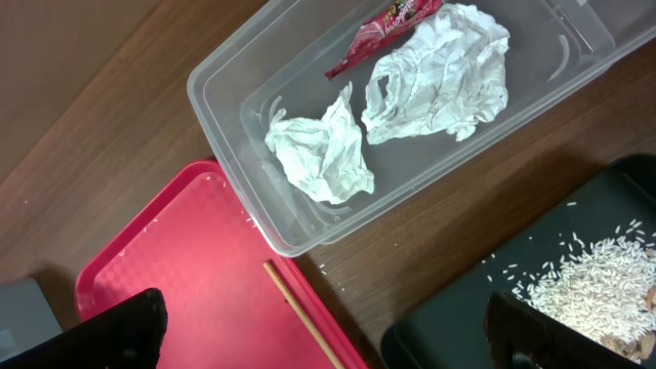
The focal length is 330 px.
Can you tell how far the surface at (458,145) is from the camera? 31.2 cm
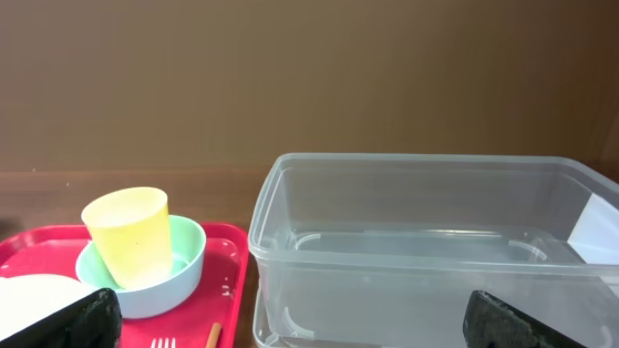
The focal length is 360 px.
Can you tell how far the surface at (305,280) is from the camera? 26.3 cm
